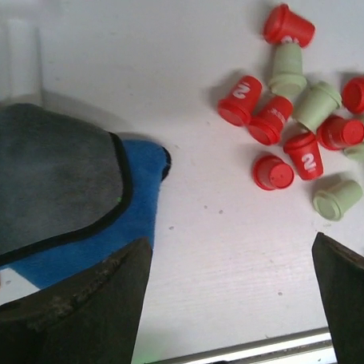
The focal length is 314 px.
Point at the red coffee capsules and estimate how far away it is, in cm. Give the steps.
Pixel: (303, 154)
Edges: (297, 135), (311, 179)
Apparent size = sqrt((311 - 297)^2 + (179 - 135)^2) = 46 px
Physical size ≈ 4.8 cm
Depth = focal length * physical size / apparent size = 314 * 4.8 / 46 = 32.8 cm
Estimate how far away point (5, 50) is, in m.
0.288
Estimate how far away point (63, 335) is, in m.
0.074
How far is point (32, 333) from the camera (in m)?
0.062
